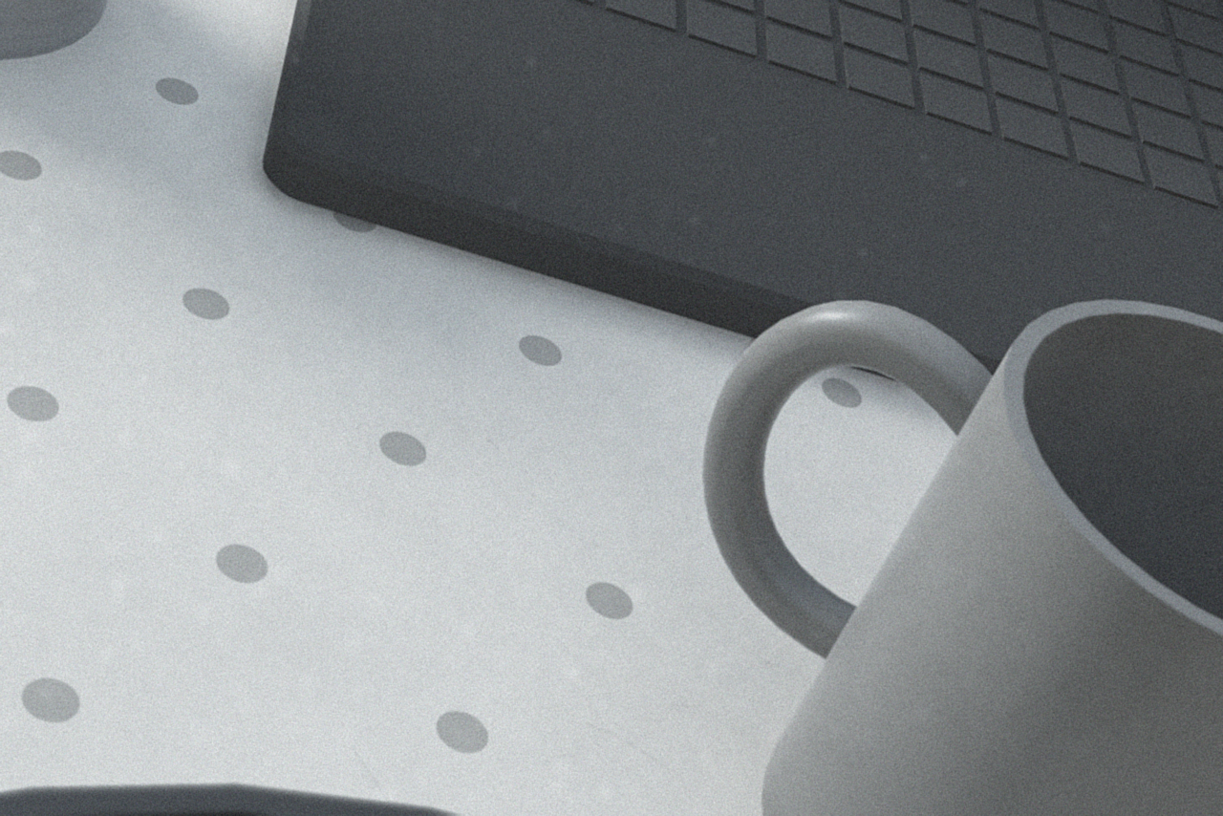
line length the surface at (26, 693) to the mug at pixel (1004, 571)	141 millimetres
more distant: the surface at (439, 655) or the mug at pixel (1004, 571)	the surface at (439, 655)
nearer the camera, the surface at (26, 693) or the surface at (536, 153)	the surface at (26, 693)
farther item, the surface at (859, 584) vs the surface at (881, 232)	the surface at (881, 232)
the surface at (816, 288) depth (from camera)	497 millimetres
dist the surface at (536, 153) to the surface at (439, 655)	132 millimetres
